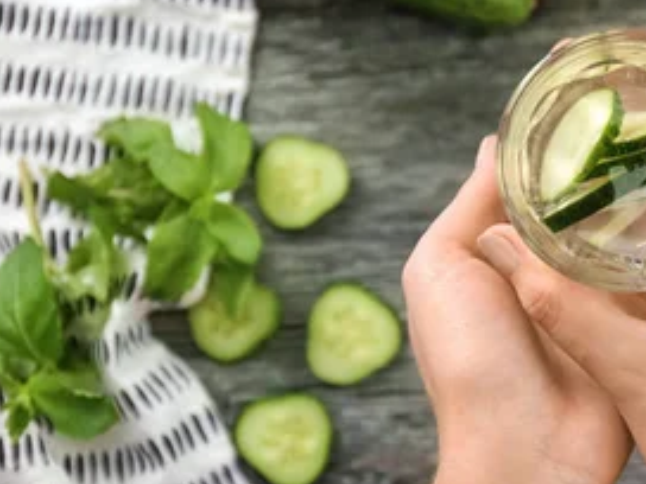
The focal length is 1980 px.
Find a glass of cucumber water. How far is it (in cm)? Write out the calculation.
Location: (621, 155)
Edges: (618, 288), (630, 32)
Size in the image = √((630 - 618)² + (288 - 32)²) = 256 px
Actual size ≈ 8.0 cm
Distance from the camera = focal length · actual size / size in the image = 1980 · 8.0 / 256 = 61.9 cm
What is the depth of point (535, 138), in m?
0.621
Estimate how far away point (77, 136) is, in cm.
77.3
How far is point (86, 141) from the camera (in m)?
0.773
